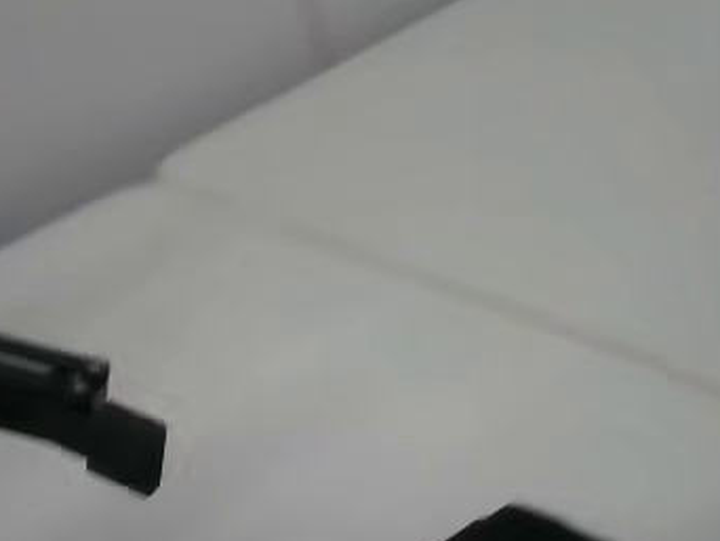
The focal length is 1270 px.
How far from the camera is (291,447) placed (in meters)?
0.521

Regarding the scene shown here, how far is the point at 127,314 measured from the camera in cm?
66.6

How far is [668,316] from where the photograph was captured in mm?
531

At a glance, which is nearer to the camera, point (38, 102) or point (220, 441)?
point (220, 441)

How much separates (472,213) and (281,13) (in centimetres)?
31.6

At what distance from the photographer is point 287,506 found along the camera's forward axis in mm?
487

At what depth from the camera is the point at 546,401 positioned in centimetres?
50.3

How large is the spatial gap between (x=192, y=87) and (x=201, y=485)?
0.440m

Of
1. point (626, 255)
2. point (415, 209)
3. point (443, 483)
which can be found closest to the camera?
point (443, 483)

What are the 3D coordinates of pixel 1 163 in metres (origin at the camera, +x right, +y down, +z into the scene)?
(-0.231, -0.069, 0.841)

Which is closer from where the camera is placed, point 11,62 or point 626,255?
point 626,255

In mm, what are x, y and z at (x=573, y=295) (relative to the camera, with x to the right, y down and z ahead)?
(95, 11, 565)

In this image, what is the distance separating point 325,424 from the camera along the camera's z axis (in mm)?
529

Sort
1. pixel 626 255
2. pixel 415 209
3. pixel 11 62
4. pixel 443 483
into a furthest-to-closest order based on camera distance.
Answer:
1. pixel 11 62
2. pixel 415 209
3. pixel 626 255
4. pixel 443 483

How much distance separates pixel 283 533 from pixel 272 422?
0.076 metres

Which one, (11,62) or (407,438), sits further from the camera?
(11,62)

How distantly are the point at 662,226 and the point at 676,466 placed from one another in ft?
0.583

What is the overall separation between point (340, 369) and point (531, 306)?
0.090 m

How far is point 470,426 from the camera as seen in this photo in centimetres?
50.1

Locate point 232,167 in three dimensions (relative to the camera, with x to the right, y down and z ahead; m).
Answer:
(-0.079, -0.064, 0.803)

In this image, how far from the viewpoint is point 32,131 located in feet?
2.777

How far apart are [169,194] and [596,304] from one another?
33.1 cm

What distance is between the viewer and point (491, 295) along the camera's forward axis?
584 mm
